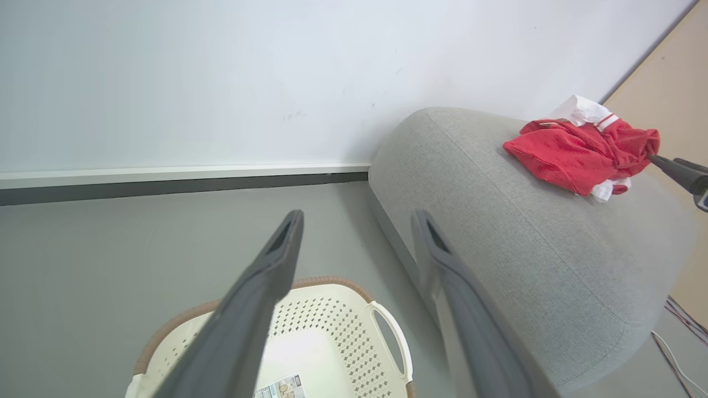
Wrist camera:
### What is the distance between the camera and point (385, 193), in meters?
0.619m

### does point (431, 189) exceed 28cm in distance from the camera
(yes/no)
yes

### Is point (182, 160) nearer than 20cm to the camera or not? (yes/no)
no

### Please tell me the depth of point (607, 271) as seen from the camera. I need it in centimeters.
37.2cm

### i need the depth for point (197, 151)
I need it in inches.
21.2in

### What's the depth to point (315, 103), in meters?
0.578m

